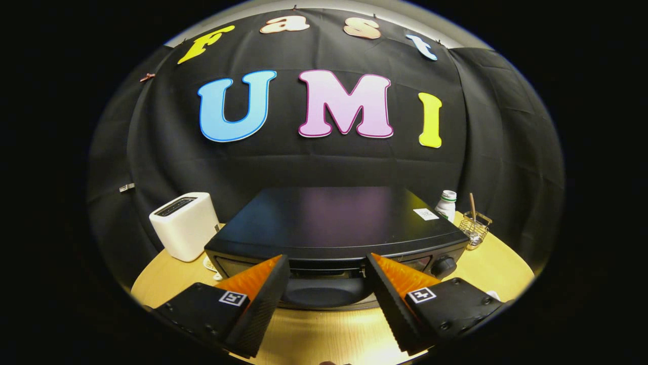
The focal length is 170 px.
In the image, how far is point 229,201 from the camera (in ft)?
1.80

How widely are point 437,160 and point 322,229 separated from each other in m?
0.75

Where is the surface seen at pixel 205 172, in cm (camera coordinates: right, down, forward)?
(-46.3, -7.1, 49.6)

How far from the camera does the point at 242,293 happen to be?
0.236 ft

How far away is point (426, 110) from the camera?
0.58 m

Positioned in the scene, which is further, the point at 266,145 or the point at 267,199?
the point at 266,145

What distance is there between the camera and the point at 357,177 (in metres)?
0.62

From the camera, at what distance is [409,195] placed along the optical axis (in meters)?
0.28

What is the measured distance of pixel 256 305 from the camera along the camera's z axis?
0.06 meters

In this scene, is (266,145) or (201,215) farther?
(266,145)

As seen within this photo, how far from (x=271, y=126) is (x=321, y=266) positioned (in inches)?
20.72

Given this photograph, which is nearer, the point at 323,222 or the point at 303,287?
the point at 303,287

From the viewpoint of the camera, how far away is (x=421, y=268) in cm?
15.2

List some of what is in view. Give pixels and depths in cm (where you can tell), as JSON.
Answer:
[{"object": "white toaster", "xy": [185, 223]}, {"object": "wire basket", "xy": [475, 228]}, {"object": "round wooden table", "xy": [496, 264]}, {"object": "green cap", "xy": [446, 204], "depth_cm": 31.6}, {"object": "control knob", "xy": [444, 265], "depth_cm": 14.1}, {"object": "black toaster oven", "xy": [329, 218], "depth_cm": 20.9}]

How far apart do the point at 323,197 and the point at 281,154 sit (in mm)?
342

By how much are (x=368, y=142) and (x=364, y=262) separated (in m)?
0.54

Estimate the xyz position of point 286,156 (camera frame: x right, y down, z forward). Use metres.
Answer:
(-0.143, -0.128, 0.545)

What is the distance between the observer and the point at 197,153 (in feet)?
1.54
